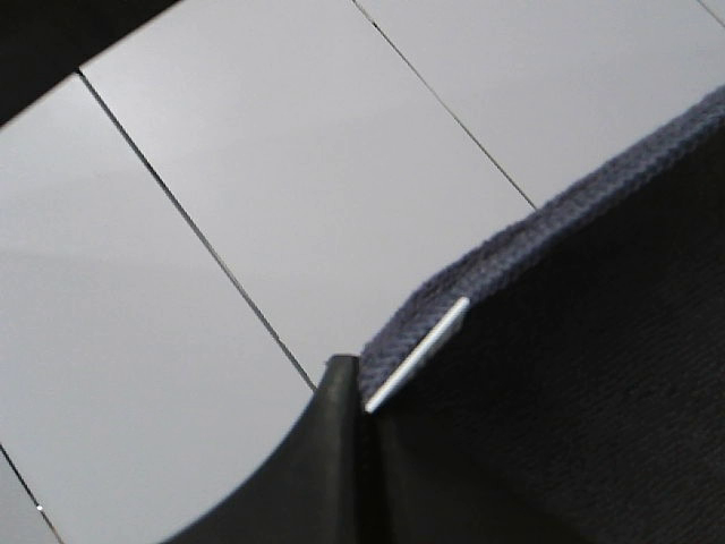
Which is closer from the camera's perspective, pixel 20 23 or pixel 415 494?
pixel 415 494

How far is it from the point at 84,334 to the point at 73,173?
252 mm

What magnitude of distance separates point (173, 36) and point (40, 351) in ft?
1.743

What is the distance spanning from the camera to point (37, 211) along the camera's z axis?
0.860 metres

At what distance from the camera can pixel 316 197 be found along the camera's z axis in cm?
84.0

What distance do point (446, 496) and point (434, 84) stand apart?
0.862 meters

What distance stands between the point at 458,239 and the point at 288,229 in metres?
0.251

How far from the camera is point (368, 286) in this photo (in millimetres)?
804

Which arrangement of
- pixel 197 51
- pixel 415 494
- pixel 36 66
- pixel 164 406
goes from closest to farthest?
pixel 415 494 < pixel 164 406 < pixel 197 51 < pixel 36 66

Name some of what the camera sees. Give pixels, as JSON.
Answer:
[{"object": "towel", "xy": [566, 375]}]

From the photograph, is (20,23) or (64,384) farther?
(20,23)

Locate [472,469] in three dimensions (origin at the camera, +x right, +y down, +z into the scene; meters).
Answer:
(0.015, 0.030, 0.076)

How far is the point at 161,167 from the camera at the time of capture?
2.838ft

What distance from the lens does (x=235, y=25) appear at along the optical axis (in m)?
0.925

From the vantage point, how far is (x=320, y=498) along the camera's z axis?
0.068 m

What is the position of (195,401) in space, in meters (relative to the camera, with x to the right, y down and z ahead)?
(-0.228, 0.214, 0.777)

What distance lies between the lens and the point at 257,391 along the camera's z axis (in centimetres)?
77.6

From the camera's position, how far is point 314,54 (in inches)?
35.47
